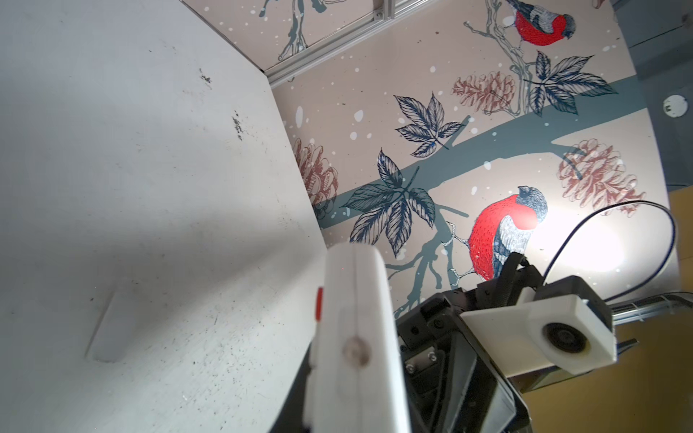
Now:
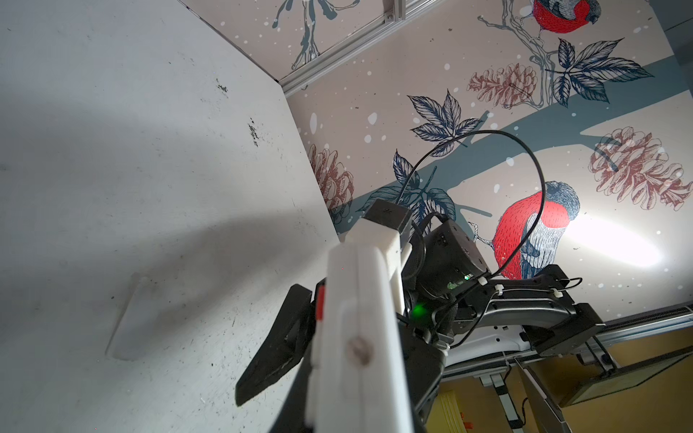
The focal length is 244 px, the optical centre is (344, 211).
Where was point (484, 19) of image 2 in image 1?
[470, 25]
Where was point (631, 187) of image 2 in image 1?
[592, 194]
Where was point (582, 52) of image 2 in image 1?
[557, 66]
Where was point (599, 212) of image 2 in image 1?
[563, 216]
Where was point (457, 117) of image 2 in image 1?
[440, 120]
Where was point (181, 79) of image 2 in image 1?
[162, 69]
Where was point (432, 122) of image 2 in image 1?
[416, 123]
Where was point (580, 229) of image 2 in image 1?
[546, 231]
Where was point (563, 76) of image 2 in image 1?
[539, 87]
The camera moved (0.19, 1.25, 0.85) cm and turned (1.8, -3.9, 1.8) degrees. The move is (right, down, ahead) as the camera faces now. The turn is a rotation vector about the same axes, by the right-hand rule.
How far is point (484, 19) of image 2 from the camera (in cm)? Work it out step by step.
In image 1: (470, 25)
Lens distortion: small, but non-square pixels can throw off triangulation
Estimated depth ~ 68.4 cm
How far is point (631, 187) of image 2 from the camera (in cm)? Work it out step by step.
In image 1: (592, 194)
Lens distortion: small
Corrected for the turn = (592, 194) rotated by (-1.8, 3.9, -1.8) degrees = (627, 192)
Parallax in y = 192 - 187 = 5 px, too small to triangulate
Estimated depth ~ 62.2 cm
